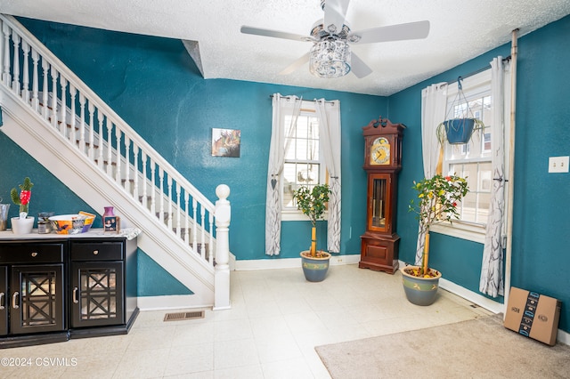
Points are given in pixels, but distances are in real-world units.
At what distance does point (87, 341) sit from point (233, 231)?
205 cm

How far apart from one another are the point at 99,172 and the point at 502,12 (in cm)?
392

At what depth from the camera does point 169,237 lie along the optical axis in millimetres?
2641

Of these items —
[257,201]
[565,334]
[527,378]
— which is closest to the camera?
[527,378]

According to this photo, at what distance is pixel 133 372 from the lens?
5.82ft

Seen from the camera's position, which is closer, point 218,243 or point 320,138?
point 218,243

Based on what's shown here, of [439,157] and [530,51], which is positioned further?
[439,157]

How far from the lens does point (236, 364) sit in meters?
1.88

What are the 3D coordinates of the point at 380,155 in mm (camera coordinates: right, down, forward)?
(1464, -524, 3934)

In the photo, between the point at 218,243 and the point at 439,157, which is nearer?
the point at 218,243

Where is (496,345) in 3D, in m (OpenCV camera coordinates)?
(1.75, 1.30, 2.13)

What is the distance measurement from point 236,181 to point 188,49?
6.01 feet

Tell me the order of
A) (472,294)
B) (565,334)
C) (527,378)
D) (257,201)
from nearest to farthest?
1. (527,378)
2. (565,334)
3. (472,294)
4. (257,201)

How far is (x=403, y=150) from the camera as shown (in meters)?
4.04

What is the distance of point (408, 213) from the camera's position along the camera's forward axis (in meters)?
3.94

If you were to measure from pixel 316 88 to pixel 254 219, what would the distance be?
2.30 m

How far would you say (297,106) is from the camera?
13.0ft

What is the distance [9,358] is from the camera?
1.90m

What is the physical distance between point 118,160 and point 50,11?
4.87ft

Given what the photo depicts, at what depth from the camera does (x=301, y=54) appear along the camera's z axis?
3.05m

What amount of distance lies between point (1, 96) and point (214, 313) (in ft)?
9.21

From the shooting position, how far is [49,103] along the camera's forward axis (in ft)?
10.5

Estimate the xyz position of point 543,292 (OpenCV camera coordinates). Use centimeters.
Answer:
(236, 94, 234)
